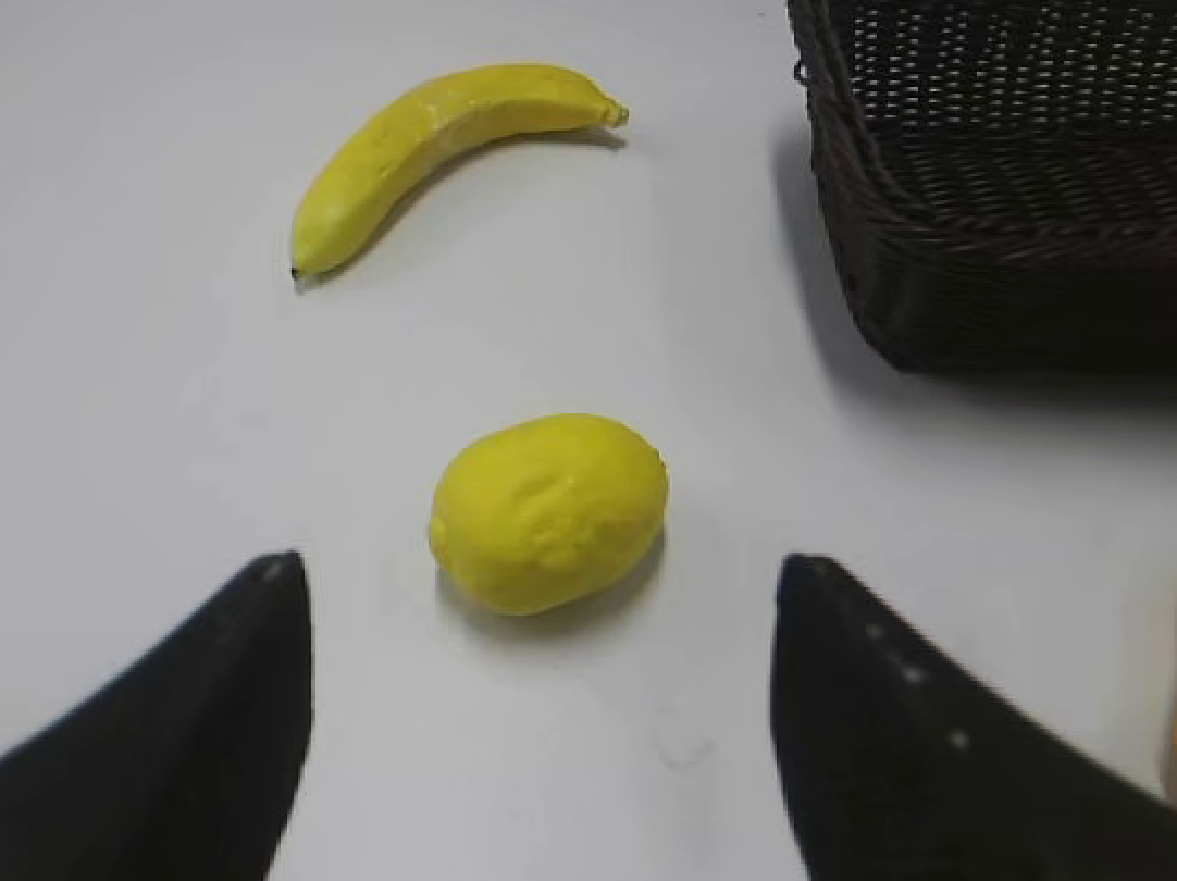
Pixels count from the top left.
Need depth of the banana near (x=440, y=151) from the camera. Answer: Roughly 49.7 centimeters.
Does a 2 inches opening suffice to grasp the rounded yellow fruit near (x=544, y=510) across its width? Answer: No.
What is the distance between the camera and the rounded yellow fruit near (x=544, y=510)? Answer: 33.5 centimeters or so.
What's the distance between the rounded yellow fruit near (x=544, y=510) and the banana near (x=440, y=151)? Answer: Straight line: 22.1 centimeters.
